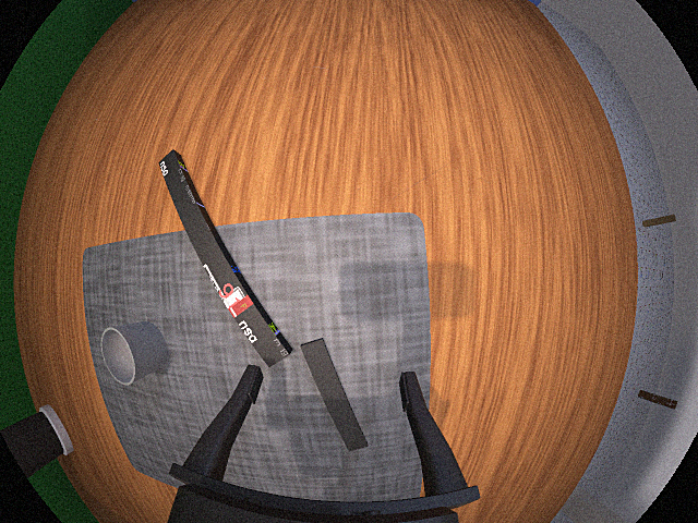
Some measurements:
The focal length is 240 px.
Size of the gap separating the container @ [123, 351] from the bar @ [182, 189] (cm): 7
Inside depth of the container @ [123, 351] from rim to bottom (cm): 3
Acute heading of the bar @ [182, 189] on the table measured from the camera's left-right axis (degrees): 55
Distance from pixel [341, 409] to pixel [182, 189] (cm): 18
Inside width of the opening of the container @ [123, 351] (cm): 4
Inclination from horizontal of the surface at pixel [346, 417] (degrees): 1
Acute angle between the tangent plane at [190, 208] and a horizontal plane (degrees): 0
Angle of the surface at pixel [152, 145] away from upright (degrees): 90
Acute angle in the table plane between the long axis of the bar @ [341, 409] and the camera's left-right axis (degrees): 71
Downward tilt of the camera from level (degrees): 86
